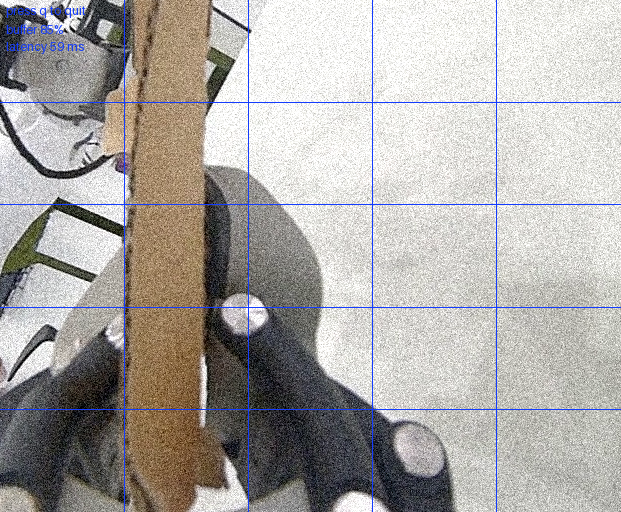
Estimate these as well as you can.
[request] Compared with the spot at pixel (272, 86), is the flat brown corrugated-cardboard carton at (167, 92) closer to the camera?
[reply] Yes.
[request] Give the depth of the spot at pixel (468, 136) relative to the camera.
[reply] 286 mm.
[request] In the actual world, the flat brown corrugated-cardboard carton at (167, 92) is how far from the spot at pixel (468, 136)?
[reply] 242 mm.
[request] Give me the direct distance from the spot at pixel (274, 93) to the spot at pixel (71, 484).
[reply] 500 mm.
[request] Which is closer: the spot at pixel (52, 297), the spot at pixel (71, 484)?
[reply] The spot at pixel (71, 484).
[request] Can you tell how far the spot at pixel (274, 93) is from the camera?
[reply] 514 mm.
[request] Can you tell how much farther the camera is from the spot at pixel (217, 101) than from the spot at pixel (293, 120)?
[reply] 202 mm.
